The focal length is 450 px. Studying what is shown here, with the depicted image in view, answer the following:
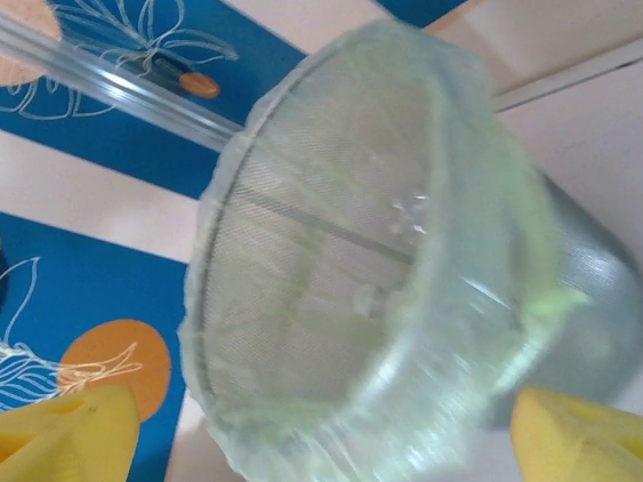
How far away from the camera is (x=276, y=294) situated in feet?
1.33

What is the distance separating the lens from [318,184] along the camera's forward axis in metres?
0.41

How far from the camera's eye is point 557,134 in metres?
0.47

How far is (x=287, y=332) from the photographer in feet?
1.28

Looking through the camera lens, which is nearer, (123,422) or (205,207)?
(123,422)

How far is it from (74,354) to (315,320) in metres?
0.41

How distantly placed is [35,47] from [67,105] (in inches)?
3.26

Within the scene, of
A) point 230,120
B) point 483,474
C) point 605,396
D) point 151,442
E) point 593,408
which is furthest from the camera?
point 230,120

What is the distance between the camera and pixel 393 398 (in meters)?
0.16

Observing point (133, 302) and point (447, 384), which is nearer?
point (447, 384)

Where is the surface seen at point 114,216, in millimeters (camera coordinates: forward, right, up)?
(678, -314, 37)

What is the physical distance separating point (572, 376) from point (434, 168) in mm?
209

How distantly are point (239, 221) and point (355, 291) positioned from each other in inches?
5.37

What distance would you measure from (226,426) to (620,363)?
0.28 m

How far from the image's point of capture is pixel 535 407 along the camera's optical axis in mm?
85

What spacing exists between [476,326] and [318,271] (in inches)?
11.22

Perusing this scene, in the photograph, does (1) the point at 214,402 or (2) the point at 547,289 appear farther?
(1) the point at 214,402

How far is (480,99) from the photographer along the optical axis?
0.647 ft

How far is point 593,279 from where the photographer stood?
0.28m

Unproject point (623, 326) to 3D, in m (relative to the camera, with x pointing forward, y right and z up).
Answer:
(0.317, 0.215, -0.061)

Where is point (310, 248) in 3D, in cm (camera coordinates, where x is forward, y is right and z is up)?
(42.9, -1.1, -0.7)

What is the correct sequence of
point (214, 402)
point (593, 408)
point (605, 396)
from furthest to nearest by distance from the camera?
1. point (605, 396)
2. point (214, 402)
3. point (593, 408)

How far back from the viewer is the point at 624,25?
0.44m
